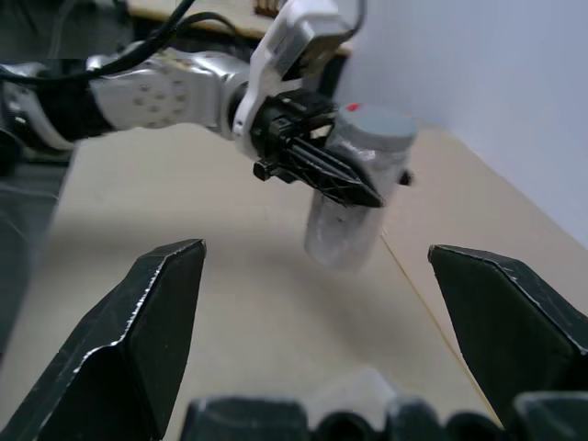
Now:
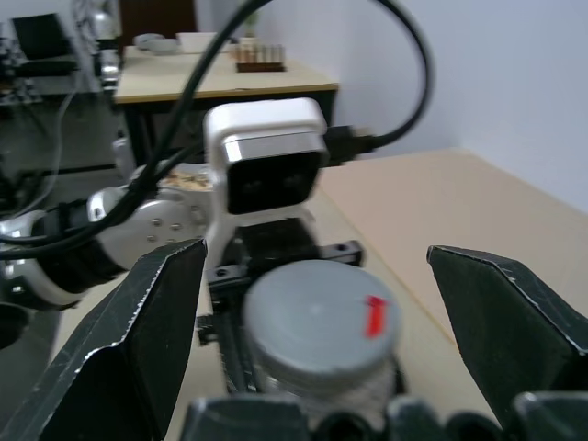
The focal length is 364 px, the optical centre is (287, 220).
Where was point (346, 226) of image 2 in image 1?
hidden
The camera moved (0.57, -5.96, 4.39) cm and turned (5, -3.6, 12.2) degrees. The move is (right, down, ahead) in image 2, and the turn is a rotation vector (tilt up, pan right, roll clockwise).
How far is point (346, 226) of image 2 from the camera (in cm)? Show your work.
In image 1: hidden, so can't triangulate
Estimated depth ≈ 55.7 cm
